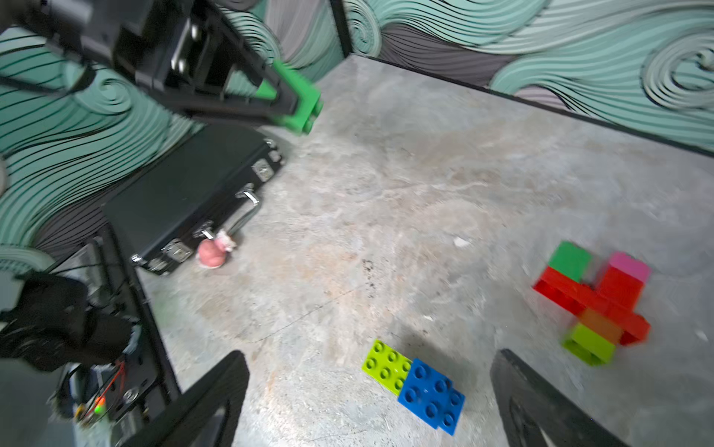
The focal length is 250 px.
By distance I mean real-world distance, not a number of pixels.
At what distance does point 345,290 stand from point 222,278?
0.701 feet

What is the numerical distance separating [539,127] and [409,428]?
0.49 meters

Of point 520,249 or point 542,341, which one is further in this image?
point 520,249

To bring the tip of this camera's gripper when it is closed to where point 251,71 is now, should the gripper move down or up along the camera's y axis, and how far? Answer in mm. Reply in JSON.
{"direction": "up", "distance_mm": 159}

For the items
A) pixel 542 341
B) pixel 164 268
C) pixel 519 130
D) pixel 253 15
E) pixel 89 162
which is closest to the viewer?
pixel 542 341

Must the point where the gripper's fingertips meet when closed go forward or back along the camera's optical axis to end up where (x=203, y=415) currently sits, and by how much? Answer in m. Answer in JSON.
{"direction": "back", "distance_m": 0.021}

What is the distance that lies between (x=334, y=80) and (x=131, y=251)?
1.905 feet

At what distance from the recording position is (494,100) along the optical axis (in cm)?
52.1

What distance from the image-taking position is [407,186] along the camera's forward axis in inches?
17.41

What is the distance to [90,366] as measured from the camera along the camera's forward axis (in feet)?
1.14

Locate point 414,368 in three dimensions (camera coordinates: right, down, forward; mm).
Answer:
(40, 108, 198)

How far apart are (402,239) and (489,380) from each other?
0.19 meters

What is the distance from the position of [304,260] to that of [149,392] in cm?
26.4

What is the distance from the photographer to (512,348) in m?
0.29

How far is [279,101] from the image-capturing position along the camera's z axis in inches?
7.47

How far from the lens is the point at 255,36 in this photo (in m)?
0.62

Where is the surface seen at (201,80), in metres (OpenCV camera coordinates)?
(-0.108, -0.087, 0.166)

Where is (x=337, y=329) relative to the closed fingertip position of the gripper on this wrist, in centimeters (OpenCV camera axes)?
(-3.6, 8.4, 24.1)

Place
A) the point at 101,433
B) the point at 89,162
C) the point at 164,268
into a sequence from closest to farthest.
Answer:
1. the point at 101,433
2. the point at 164,268
3. the point at 89,162

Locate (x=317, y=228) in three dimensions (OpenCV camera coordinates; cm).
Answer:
(-7.8, 1.2, 43.0)

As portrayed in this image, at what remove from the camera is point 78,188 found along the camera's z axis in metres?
0.52

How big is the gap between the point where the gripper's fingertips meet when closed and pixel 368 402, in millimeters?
240

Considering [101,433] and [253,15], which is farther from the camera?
[253,15]

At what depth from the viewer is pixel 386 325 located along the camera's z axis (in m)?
0.33

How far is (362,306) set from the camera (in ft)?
1.14

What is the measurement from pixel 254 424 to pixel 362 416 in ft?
0.43

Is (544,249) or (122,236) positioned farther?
(122,236)
